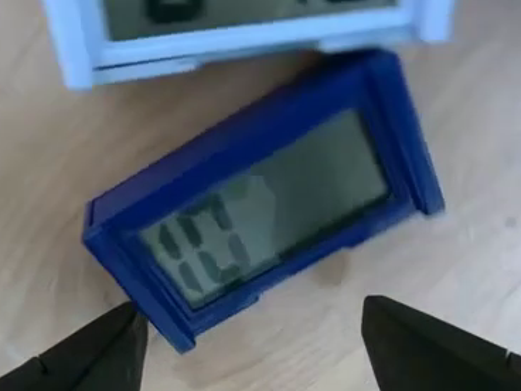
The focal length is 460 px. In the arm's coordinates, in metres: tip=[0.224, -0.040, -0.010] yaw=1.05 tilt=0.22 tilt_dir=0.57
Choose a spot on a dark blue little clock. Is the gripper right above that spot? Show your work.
Dark blue little clock: at (262, 218)
Where the gripper would land: (248, 304)
Error right in the picture ~ -0.002 m
Error up in the picture ~ 0.029 m
Picture right, in the arm's axes = (cos(yaw), sin(yaw)) = (cos(1.05), sin(1.05)) = (0.498, 0.867)
Picture up, in the arm's axes = (-sin(yaw), cos(yaw)) = (-0.867, 0.498)
Move = error right * picture right + error up * picture up = -0.002 * (0.498, 0.867) + 0.029 * (-0.867, 0.498) = (-0.026, 0.013) m
New position = tip + move = (0.224, -0.040) + (-0.026, 0.013) = (0.198, -0.027) m
Length of the move = sqrt((-0.026)**2 + 0.013**2) = 0.029 m
Lined up (within 0.02 m)? 0.029 >= 0.02, so no
